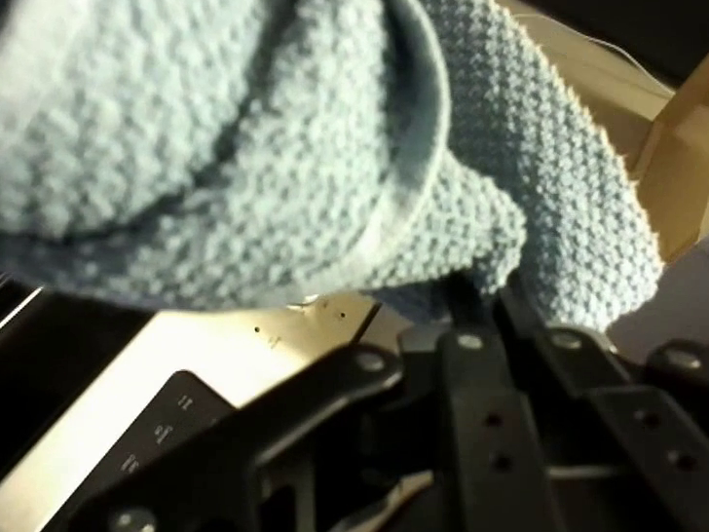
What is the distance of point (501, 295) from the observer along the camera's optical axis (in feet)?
0.50

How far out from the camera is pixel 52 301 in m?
0.62

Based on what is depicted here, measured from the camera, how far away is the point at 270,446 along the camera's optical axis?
0.326ft

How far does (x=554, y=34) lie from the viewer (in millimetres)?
980

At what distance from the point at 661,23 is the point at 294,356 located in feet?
2.28

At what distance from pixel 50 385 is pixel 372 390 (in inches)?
20.72

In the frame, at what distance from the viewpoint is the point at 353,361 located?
0.12m

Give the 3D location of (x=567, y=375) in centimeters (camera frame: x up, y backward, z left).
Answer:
(-1.8, -11.9, -3.5)

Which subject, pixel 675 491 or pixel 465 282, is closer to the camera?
pixel 675 491

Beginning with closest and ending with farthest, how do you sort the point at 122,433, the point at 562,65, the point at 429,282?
1. the point at 429,282
2. the point at 122,433
3. the point at 562,65

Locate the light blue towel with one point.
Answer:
(320, 132)

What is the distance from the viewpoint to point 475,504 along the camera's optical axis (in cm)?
7.9

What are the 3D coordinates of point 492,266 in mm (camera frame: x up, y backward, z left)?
(0, -150, -29)

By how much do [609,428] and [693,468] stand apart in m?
0.01

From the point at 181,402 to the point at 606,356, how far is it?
0.49 metres

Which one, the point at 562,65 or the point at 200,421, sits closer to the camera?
the point at 200,421

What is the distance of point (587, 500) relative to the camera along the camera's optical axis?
0.302 ft

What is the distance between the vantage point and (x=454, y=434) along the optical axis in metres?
0.10
